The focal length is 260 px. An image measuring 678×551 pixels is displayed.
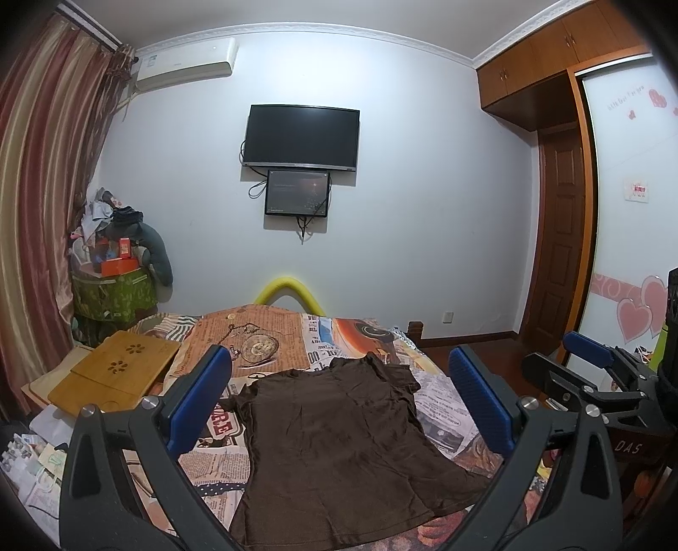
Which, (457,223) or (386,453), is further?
(457,223)

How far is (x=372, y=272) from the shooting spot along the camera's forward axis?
1825 millimetres

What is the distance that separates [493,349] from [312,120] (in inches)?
91.48

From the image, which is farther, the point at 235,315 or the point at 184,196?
the point at 184,196

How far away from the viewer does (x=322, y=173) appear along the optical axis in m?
1.563

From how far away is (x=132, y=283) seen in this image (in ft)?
4.140

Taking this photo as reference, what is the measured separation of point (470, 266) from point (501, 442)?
213.6 centimetres

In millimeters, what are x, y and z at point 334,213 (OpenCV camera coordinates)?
(-32, -399, 1705)

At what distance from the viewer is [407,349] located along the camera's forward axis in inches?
36.33

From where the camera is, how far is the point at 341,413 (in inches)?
18.67

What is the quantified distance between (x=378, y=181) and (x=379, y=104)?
1.961 feet

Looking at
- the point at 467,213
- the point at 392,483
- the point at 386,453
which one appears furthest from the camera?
the point at 467,213

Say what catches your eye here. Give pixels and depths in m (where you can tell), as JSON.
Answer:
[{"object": "printed cotton-like bedcover", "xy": [271, 339], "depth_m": 0.859}, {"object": "brown shirt", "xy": [339, 441], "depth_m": 0.397}, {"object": "smooth pale wood tray", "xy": [115, 377]}]

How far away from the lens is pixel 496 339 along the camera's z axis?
84.38 inches

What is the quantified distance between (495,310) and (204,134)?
2800mm

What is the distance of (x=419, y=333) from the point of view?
123.3 cm

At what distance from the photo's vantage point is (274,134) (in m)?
1.471

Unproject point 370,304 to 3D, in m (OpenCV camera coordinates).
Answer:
(0.220, 0.225, 1.876)
